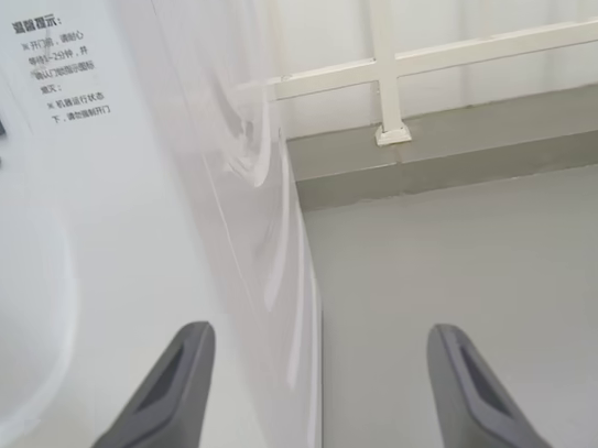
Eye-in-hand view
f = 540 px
Now determine: point (296, 423) or point (144, 47), which is farther from the camera? Answer: point (296, 423)
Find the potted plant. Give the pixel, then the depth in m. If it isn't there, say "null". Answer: null
am i right that point (503, 181) is further from camera than point (189, 262) Answer: Yes
Can you see a white railing? Answer: Yes
